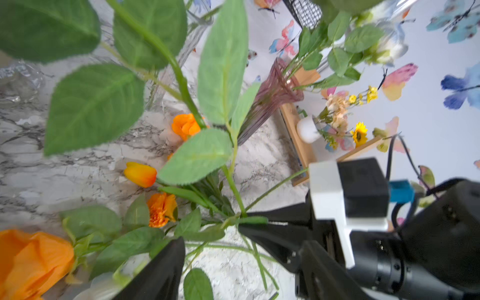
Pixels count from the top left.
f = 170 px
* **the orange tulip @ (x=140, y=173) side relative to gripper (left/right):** left
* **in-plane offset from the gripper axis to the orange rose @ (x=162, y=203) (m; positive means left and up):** 0.12, -0.09
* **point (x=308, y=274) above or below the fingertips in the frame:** below
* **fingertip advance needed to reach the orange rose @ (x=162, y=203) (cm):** 13
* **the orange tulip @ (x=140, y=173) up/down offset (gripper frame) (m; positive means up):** -0.05
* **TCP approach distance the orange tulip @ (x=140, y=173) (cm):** 14
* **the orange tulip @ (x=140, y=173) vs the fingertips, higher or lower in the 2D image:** higher
